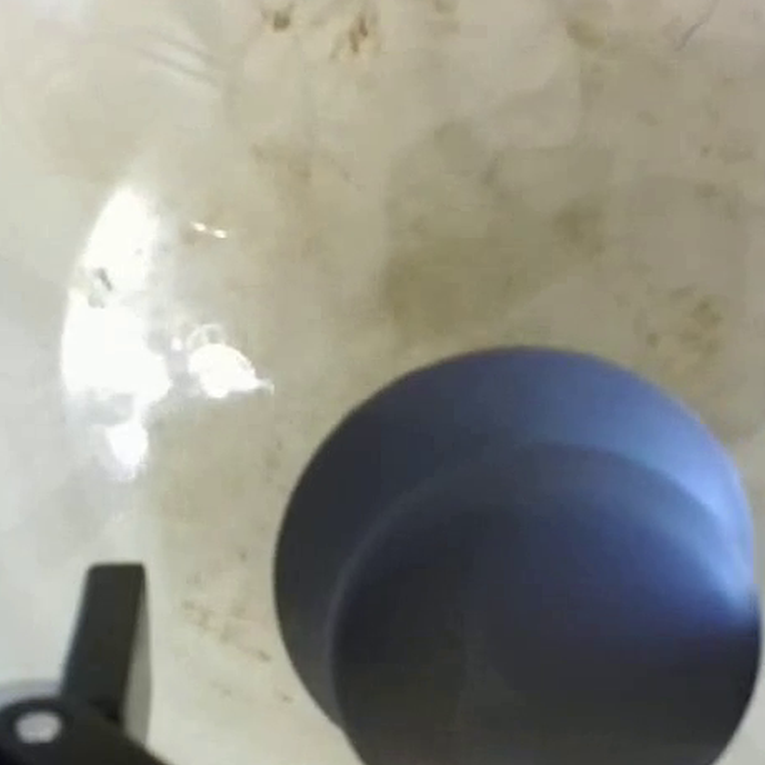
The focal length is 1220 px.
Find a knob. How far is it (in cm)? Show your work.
Position in the image: (521, 606)
Edge pixels: (280, 622), (754, 574)
Apparent size = √((754 − 280)² + (622 − 574)²) = 476 px
True size ≈ 6.0 cm
Depth = focal length × true size / apparent size = 1220 × 6.0 / 476 = 15.4 cm
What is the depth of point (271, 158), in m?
0.249
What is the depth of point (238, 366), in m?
0.265
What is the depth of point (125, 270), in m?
0.259
